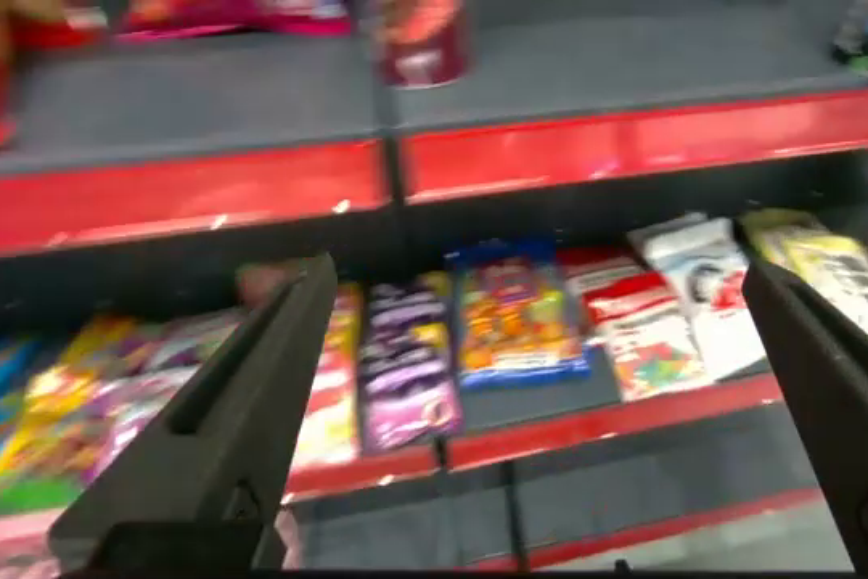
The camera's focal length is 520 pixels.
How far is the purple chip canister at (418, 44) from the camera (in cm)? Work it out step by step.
Real size ~ 5.7 cm
Edges: (378, 44), (465, 44)
Size in pixels = 465 - 378 = 87 px
Depth = focal length * real size / size in pixels = 520 * 5.7 / 87 = 34.1 cm
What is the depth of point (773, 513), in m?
1.046
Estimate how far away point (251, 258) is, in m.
0.719
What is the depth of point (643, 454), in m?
1.041
